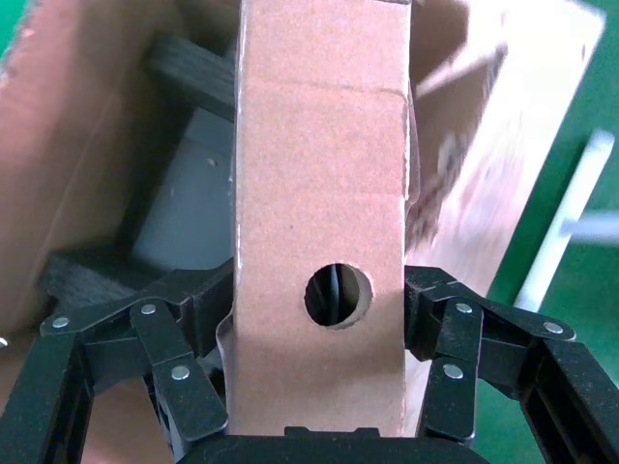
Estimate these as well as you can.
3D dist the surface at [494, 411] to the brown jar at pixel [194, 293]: not in frame
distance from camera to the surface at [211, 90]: 40.5 cm
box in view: yes
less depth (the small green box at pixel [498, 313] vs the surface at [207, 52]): not in this picture
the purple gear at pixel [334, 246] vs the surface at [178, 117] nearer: no purple gear in view
